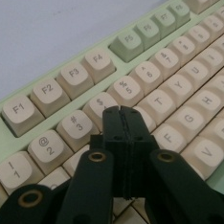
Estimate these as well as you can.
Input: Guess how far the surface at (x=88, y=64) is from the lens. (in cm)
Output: around 12.9 cm
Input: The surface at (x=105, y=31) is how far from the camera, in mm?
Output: around 205 mm
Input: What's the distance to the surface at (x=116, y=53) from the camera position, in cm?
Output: around 14.7 cm
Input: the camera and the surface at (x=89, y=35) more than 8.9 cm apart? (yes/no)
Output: yes
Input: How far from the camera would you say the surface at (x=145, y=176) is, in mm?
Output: around 73 mm
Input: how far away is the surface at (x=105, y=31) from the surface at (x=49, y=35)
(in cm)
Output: around 5.5 cm
